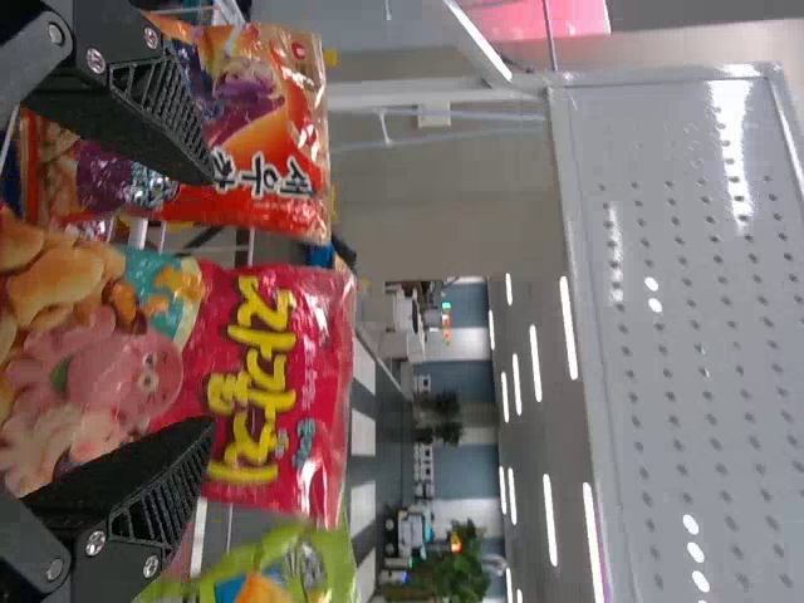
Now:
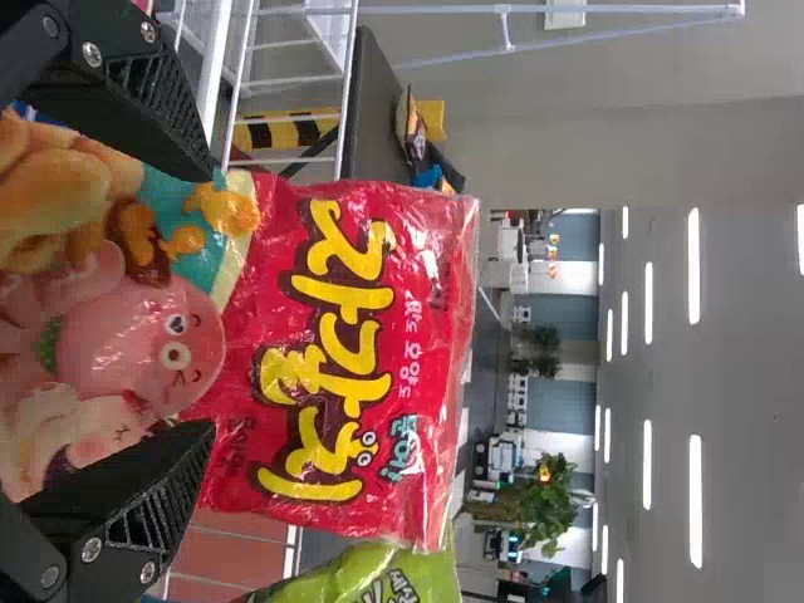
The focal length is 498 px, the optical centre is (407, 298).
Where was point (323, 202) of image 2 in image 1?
[247, 278]
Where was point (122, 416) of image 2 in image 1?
[110, 425]
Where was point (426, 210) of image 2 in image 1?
[316, 282]
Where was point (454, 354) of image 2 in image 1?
[340, 382]
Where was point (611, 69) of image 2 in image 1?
[475, 162]
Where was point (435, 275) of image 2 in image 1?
[324, 326]
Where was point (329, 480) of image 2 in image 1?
[255, 466]
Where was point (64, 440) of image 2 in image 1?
[68, 444]
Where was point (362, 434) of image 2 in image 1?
[277, 432]
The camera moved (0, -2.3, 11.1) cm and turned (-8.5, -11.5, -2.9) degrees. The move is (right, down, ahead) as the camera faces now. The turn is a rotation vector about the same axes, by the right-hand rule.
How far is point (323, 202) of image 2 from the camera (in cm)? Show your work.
Match in image 1: (247, 278)
Lens distortion: small
With the camera's turn undone = (247, 278) rotated by (8.5, 11.5, 2.9) degrees = (353, 200)
Disparity in x = 353 - 323 = 30 px
Pixels from centre = 353 - 407 = -54 px
Depth = (focal length * move right - pixels from centre * move ahead) / disparity = (498 * 0 - (-54) * 11.1) / 30 = (0 - (-599.4)) / 30 = 599.4 / 30 = 20.0 cm
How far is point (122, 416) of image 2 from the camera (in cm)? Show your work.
Match in image 1: (110, 425)
Lens distortion: small
With the camera's turn undone = (110, 425) rotated by (8.5, 11.5, 2.9) degrees = (234, 330)
Disparity in x = 234 - 122 = 112 px
Pixels from centre = 234 - 407 = -173 px
Depth = (focal length * move right - pixels from centre * move ahead) / disparity = (498 * 0 - (-173) * 11.1) / 112 = (0 - (-1920.3)) / 112 = 1920.3 / 112 = 17.1 cm
